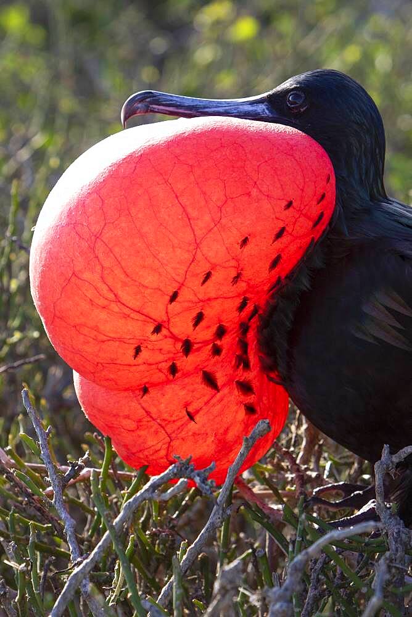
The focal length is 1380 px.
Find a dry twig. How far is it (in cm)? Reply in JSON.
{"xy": [216, 509], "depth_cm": 84.0}
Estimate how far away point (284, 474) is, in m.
1.106
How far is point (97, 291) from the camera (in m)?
0.872
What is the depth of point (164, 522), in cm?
104.2
